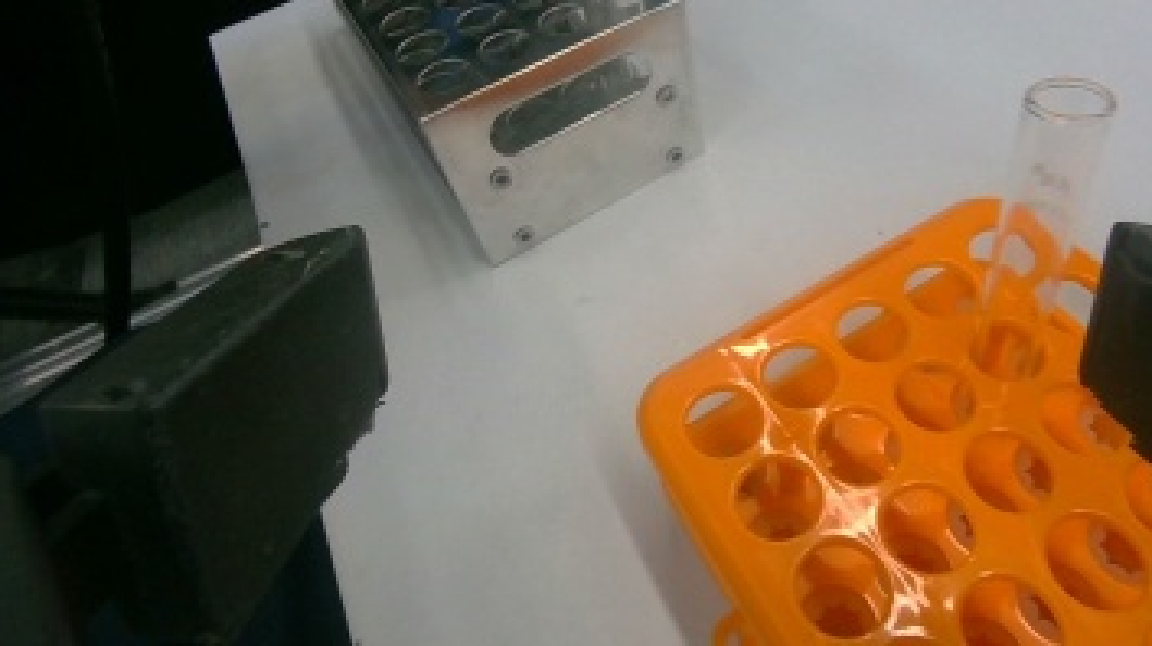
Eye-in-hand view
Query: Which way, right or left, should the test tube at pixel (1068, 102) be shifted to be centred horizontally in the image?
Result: left
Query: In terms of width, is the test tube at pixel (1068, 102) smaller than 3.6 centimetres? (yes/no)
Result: yes
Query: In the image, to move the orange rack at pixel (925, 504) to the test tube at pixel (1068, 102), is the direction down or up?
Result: up
